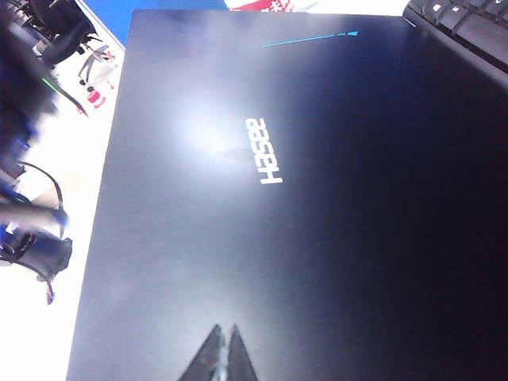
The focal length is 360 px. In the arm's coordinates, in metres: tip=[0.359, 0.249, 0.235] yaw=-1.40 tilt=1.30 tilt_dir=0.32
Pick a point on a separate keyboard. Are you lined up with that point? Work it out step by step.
Separate keyboard: at (475, 23)
Going straight down, the gripper lands at: (276, 362)
Error right in the picture ≈ 0.137 m
Error up in the picture ≈ 0.252 m
Picture right, in the arm's axes = (cos(yaw), sin(yaw)) = (cos(-1.40), sin(-1.40)) = (0.170, -0.985)
Picture up, in the arm's axes = (-sin(yaw), cos(yaw)) = (0.985, 0.170)
Move = error right * picture right + error up * picture up = 0.137 * (0.170, -0.985) + 0.252 * (0.985, 0.170) = (0.272, -0.092) m
Goal = tip + move = (0.359, 0.249) + (0.272, -0.092) = (0.631, 0.157) m
Distance to move = sqrt(0.272^2 + (-0.092)^2) = 0.287 m
Lined up (within 0.02 m)? 0.287 >= 0.02, so no
